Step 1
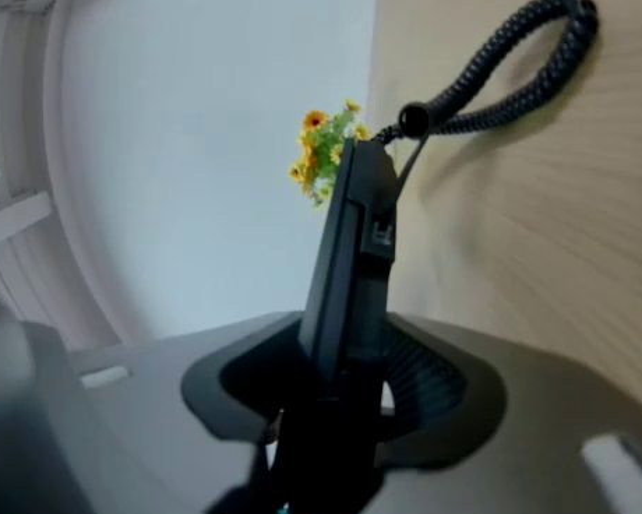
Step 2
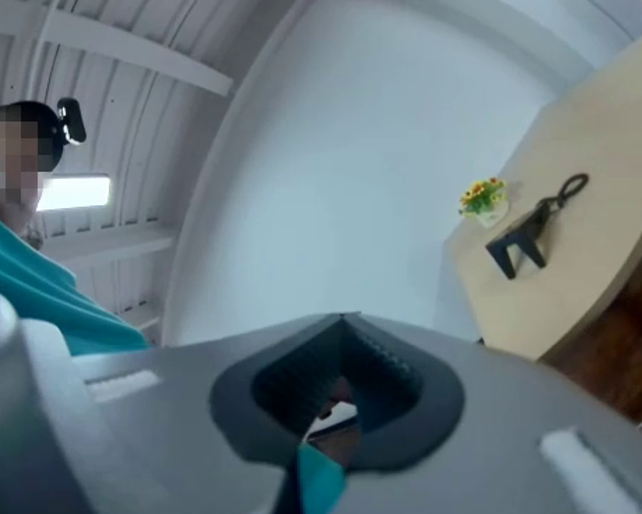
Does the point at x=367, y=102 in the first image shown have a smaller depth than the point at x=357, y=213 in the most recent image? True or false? True
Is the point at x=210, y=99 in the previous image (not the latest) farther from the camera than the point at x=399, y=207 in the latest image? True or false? False
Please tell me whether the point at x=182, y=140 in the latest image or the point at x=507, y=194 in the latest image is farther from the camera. point at x=182, y=140 in the latest image
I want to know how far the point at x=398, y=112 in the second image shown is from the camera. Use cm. 98.1
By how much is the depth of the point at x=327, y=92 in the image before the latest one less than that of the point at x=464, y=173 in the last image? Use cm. 34.8
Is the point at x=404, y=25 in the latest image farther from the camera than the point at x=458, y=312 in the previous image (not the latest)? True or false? True
